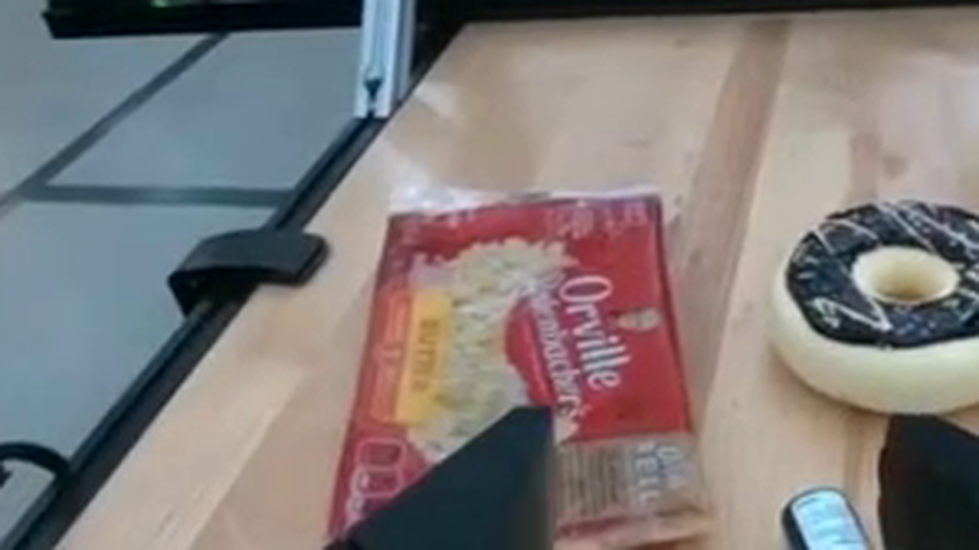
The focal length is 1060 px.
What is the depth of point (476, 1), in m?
0.593
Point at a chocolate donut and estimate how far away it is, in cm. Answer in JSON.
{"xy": [908, 302], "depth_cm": 30.9}
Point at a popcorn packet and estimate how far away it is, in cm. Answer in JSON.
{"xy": [512, 358], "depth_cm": 33.5}
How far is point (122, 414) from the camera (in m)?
0.362
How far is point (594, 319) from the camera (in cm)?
34.4
